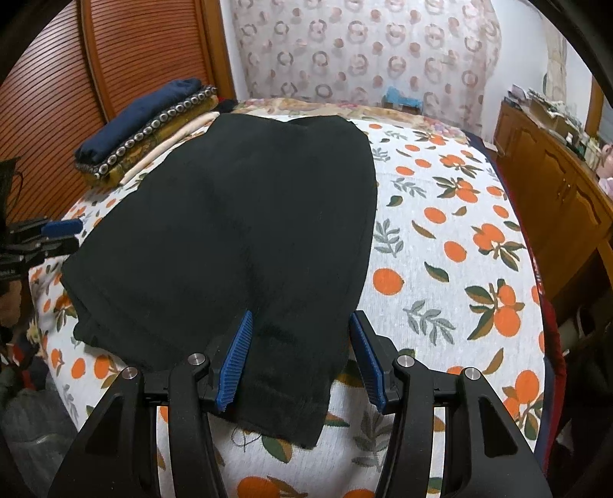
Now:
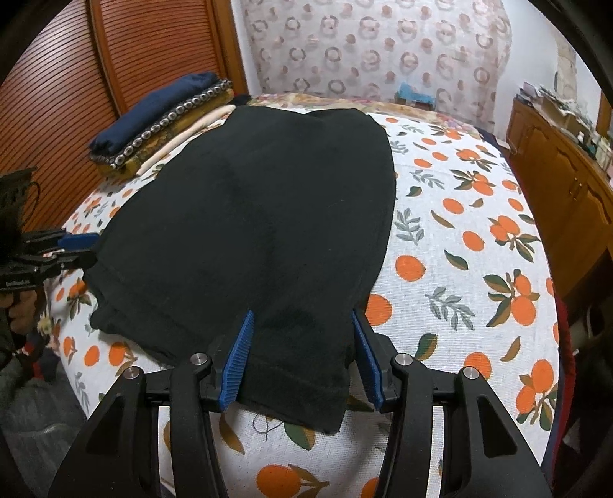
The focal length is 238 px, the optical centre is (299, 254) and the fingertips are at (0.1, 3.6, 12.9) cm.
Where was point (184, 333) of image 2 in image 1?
[166, 348]
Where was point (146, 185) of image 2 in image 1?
[129, 195]
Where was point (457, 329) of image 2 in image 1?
[436, 343]
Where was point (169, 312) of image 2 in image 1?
[151, 327]
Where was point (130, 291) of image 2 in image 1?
[113, 304]
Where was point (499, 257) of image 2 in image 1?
[482, 267]
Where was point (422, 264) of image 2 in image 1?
[401, 278]
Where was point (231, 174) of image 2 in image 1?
[213, 185]
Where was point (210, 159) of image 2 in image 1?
[193, 168]
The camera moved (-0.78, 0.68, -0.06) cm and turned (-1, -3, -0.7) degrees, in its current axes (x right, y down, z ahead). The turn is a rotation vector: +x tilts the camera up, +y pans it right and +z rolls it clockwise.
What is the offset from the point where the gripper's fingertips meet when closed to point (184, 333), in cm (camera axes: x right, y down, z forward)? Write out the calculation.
In image 1: (166, 348)
Lens distortion: too large to triangulate
Depth ≈ 12.1 cm
Right of the camera ≈ -6.7 cm
Down from the camera ≈ 4.6 cm
From the fingertips = (right, down, depth) − fingertips = (-6.7, 4.6, 12.1) − (0.1, 3.6, 12.9) = (-6.8, 1.0, -0.8) cm
Would closing now pinch that exact spot? no
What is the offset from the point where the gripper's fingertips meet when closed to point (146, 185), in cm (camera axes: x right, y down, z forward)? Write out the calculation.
In image 1: (129, 195)
Lens distortion: too large to triangulate
Depth ≈ 22.9 cm
Right of the camera ≈ -18.1 cm
Down from the camera ≈ -8.1 cm
From the fingertips = (right, down, depth) − fingertips = (-18.1, -8.1, 22.9) − (0.1, 3.6, 12.9) = (-18.2, -11.7, 10.0) cm
Would closing now pinch that exact spot? no
